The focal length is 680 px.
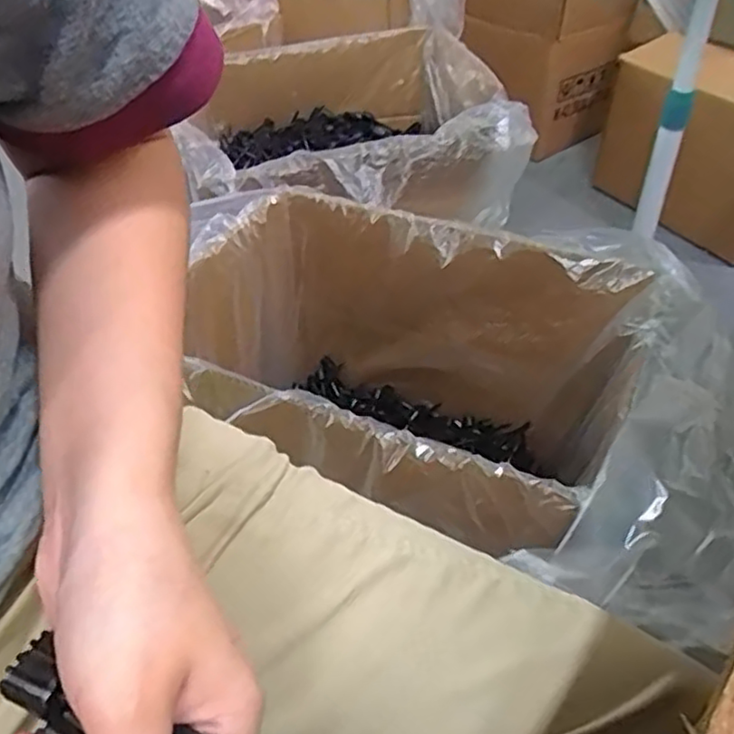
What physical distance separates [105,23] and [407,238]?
52.1 cm

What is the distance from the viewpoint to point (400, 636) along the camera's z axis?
0.947 feet

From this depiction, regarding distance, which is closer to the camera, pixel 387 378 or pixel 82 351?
pixel 82 351

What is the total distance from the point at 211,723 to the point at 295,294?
70.4 cm

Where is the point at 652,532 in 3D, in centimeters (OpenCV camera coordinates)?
(15.7, 9.1, 37.4)

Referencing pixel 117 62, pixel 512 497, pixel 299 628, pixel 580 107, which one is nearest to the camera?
pixel 117 62

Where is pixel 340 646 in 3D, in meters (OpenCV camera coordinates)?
(-0.011, 0.118, 0.287)

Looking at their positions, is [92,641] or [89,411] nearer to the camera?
[92,641]

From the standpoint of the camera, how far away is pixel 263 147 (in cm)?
114.1

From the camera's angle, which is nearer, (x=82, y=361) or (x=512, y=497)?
(x=82, y=361)

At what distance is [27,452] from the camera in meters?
0.276

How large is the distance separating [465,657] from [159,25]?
0.889 feet

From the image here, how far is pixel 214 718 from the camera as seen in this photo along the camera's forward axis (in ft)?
0.655

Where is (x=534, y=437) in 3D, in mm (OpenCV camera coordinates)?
(199, 84, 813)

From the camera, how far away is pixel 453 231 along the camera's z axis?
0.710 metres

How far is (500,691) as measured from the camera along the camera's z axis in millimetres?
283

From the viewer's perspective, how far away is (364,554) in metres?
0.311

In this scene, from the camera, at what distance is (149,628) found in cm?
19.2

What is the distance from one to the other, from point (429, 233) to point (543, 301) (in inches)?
5.53

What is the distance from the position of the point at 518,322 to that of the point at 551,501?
30.2 centimetres

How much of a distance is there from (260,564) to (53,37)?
0.214 m

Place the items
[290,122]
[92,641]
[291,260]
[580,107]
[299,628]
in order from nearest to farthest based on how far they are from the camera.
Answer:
[92,641], [299,628], [291,260], [290,122], [580,107]

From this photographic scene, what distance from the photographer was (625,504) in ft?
1.507
